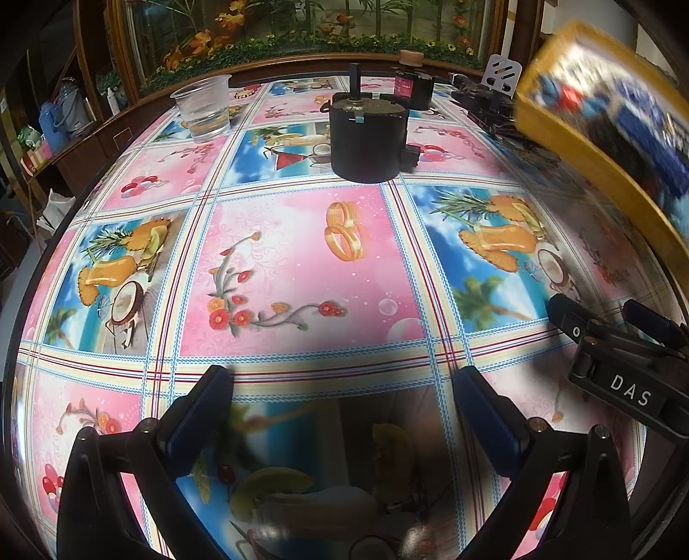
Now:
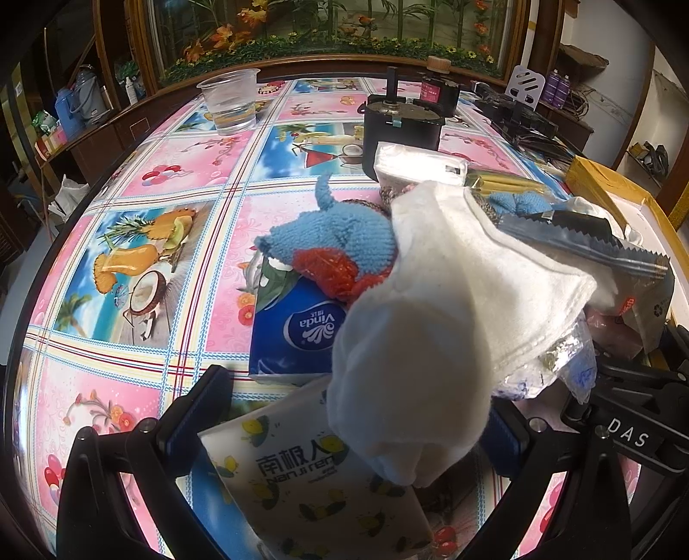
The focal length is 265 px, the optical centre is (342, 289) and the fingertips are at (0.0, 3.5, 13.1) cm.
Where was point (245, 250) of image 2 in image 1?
[216, 256]
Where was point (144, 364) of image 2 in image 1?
[126, 371]
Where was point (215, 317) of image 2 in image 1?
[188, 322]
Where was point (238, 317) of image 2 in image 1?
[209, 321]
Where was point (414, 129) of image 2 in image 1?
[377, 124]
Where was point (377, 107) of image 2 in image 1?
[342, 104]
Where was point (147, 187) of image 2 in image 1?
[125, 199]
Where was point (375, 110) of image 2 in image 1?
[339, 108]
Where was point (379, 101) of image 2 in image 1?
[343, 98]
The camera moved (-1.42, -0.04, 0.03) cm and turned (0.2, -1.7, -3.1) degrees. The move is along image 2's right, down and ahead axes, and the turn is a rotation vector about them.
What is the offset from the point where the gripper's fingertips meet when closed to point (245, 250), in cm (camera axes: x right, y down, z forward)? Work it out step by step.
Match in image 1: (216, 256)
Lens distortion: too large to triangulate
Estimated depth ≈ 15.7 cm
Right of the camera ≈ -6.1 cm
Down from the camera ≈ -2.5 cm
From the fingertips = (right, down, depth) - fingertips = (-6.1, -2.5, 15.7) - (0.0, 3.5, 13.1) = (-6.1, -6.0, 2.6) cm
If I closed now, would that point be between the fingertips? no
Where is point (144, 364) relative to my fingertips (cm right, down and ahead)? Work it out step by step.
Match in image 1: (126, 371)
Lens distortion: too large to triangulate
Estimated depth ≈ 11.2 cm
Right of the camera ≈ -11.0 cm
Down from the camera ≈ 4.1 cm
From the fingertips = (right, down, depth) - fingertips = (-11.0, 4.1, 11.2) - (0.0, 3.5, 13.1) = (-11.0, 0.6, -1.9) cm
If I closed now, would that point be between the fingertips? no
